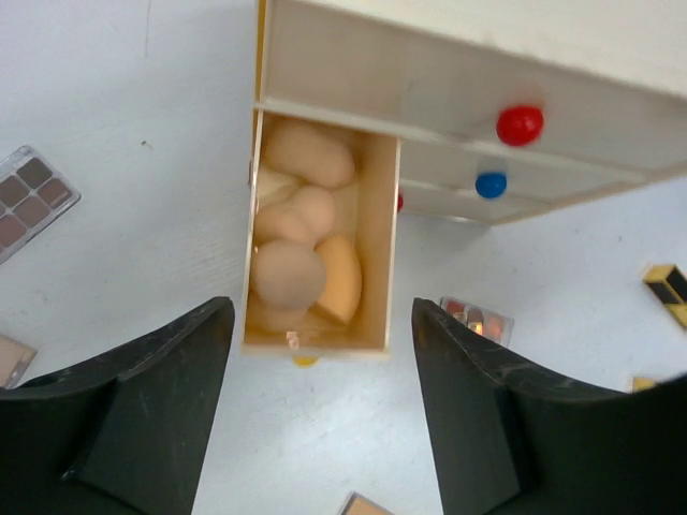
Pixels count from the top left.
Question: If the tan egg-shaped sponge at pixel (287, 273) were nudged slightly to the right in the image, would the gap between it and the brown-toned palette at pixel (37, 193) in the photo shrink? Answer in JSON.
Answer: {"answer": "no"}

Question: Shifting the brown-toned palette which way, right or left in the camera view, would widen the horizontal gap between it and the tan egg-shaped sponge? Answer in JSON.
Answer: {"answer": "left"}

Question: If y counts upward from the bottom of the image, does min(y of the tan egg-shaped sponge, y of the brown-toned palette) equal the y of the tan egg-shaped sponge? Answer in JSON.
Answer: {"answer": "yes"}

Question: Which wording, closer to or farther from, turns 'the brown-toned palette is ___ the lens than the tan egg-shaped sponge' into a correct statement? Answer in JSON.
Answer: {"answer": "farther from"}

